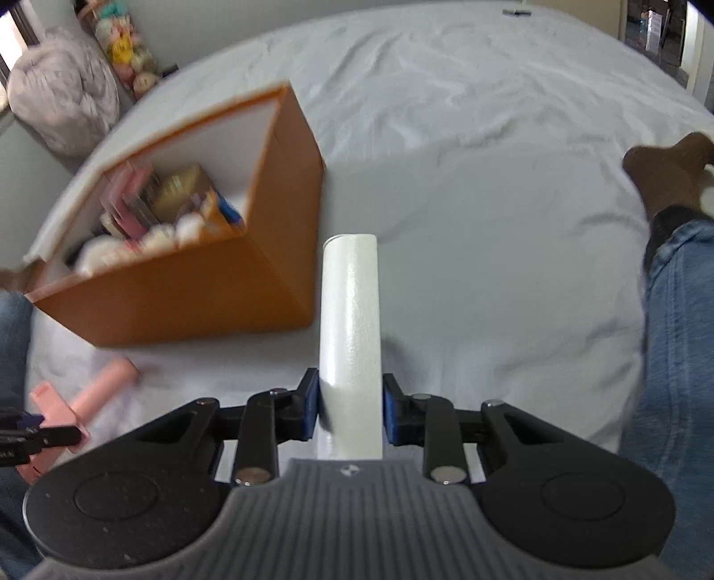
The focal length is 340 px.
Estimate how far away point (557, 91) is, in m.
0.380
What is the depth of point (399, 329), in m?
0.261
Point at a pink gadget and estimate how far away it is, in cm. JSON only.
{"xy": [120, 373], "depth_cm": 27.7}
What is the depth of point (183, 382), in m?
0.283
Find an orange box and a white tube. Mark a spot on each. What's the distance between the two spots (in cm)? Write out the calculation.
Orange box: at (251, 279), depth ≈ 21.8 cm
White tube: at (350, 428), depth ≈ 11.8 cm
Offset across the image ≈ 9.1 cm
Depth offset = 21.8 - 11.8 = 10.0 cm
Straight-line distance = √(offset across the image² + depth offset²) = √(9.1² + 10.0²) = 13.5 cm
